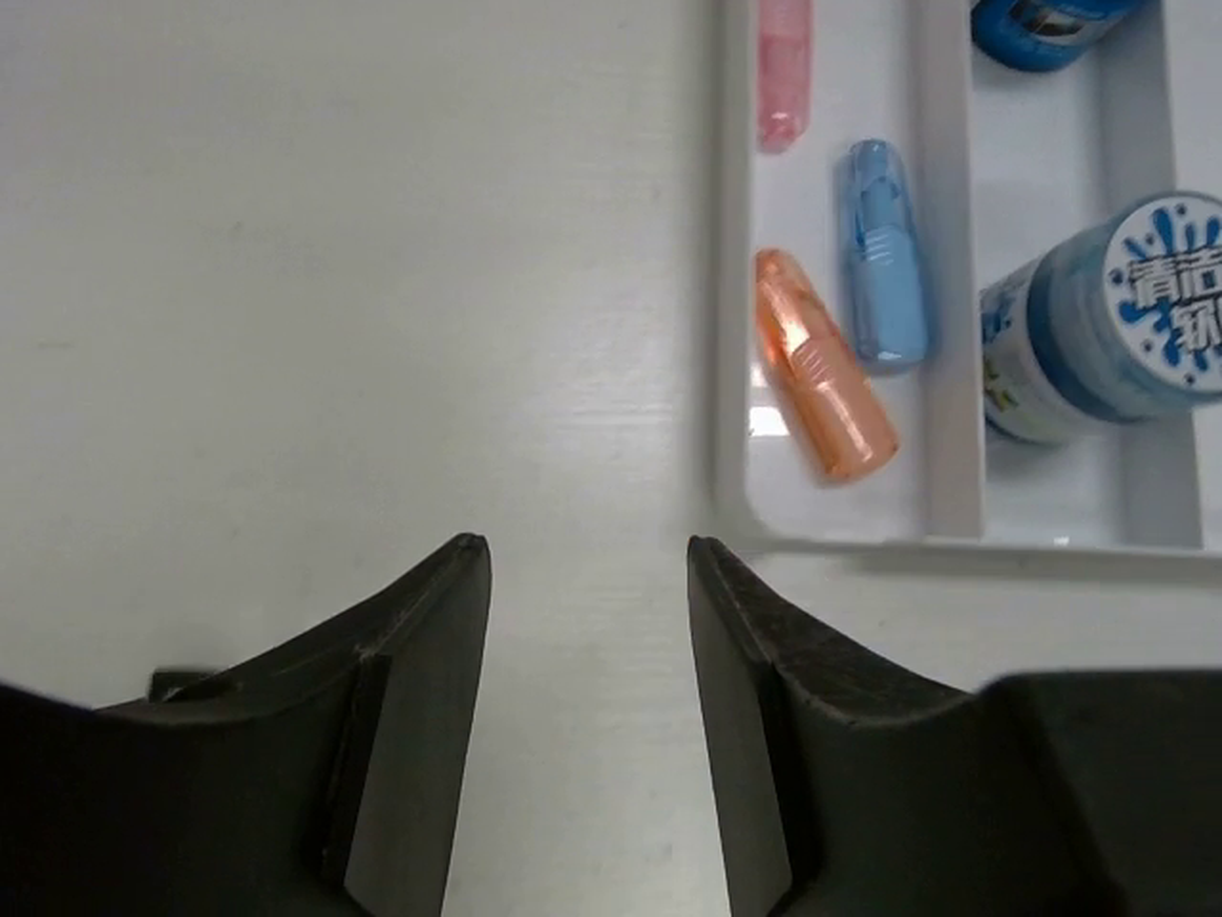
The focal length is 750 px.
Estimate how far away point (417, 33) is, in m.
0.268
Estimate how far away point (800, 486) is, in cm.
26.2
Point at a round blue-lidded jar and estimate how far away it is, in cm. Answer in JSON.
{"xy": [1037, 37], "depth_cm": 27.7}
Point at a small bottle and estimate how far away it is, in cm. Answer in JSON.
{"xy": [825, 386], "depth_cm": 25.4}
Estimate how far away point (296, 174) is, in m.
0.254
